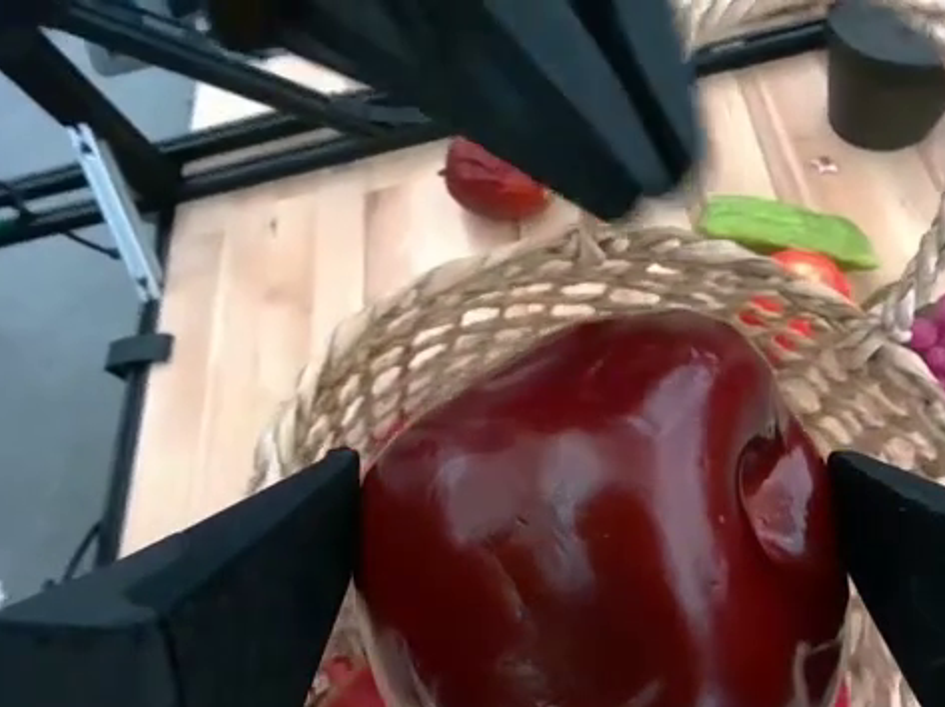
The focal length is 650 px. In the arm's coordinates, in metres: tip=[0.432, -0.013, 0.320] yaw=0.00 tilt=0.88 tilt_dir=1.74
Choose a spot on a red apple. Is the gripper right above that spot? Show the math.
Red apple: at (602, 576)
Where the gripper would land: (603, 473)
Offset right in the picture ≈ 0.002 m
Offset up in the picture ≈ -0.021 m
Picture right, in the arm's axes = (cos(yaw), sin(yaw)) = (cos(0.00), sin(0.00)) = (1.000, 0.000)
Picture up, in the arm's axes = (-sin(yaw), cos(yaw)) = (0.000, 1.000)
Move = offset right × picture right + offset up × picture up = 0.002 × (1.000, 0.000) + (-0.021) × (0.000, 1.000) = (0.002, -0.021) m
Goal = tip + move = (0.432, -0.013) + (0.002, -0.021) = (0.434, -0.034) m
Distance to move = √(0.002² + (-0.021)²) = 0.021 m
Lined up (within 0.02 m)? 0.021 ≥ 0.02, so no
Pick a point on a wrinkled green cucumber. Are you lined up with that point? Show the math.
Wrinkled green cucumber: at (772, 226)
Where the gripper would land: (603, 473)
Offset right in the picture ≈ 0.099 m
Offset up in the picture ≈ 0.269 m
Picture right, in the arm's axes = (cos(yaw), sin(yaw)) = (cos(0.00), sin(0.00)) = (1.000, 0.000)
Picture up, in the arm's axes = (-sin(yaw), cos(yaw)) = (0.000, 1.000)
Move = offset right × picture right + offset up × picture up = 0.099 × (1.000, 0.000) + 0.269 × (0.000, 1.000) = (0.099, 0.269) m
Goal = tip + move = (0.432, -0.013) + (0.099, 0.269) = (0.531, 0.256) m
Distance to move = √(0.099² + 0.269²) = 0.287 m
Lined up (within 0.02 m)? 0.287 ≥ 0.02, so no
